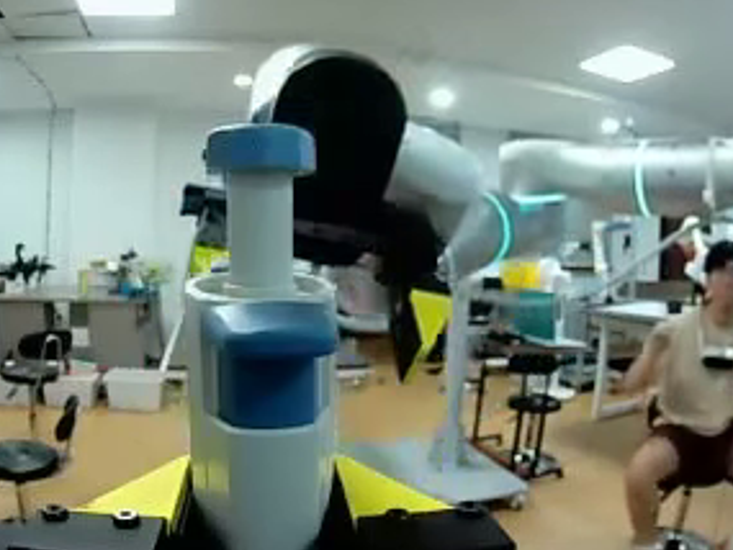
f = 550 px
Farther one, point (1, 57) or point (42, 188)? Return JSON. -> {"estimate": "point (42, 188)"}
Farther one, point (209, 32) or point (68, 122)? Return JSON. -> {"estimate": "point (68, 122)"}
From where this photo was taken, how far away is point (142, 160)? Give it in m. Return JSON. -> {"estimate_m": 4.7}
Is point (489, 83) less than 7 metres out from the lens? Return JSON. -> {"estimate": true}
